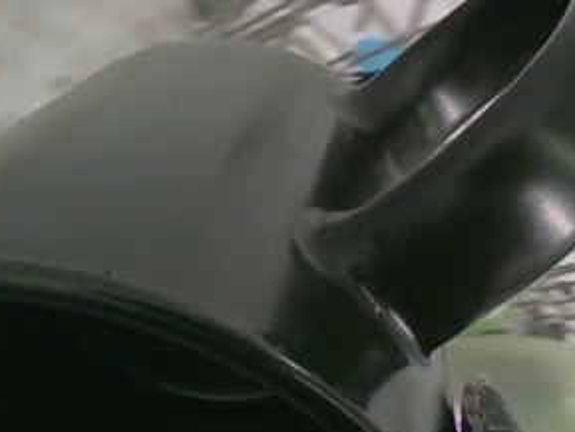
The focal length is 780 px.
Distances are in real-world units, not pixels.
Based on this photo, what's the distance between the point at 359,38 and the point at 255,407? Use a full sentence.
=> A string stretched from the point at 359,38 to the point at 255,407 would measure 534 mm.
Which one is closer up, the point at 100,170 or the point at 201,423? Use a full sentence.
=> Comparing how far the point at 100,170 and the point at 201,423 are from the camera, the nearer is the point at 100,170.
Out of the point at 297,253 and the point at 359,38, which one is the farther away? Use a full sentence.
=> Between the point at 297,253 and the point at 359,38, the greater distance from the camera belongs to the point at 359,38.
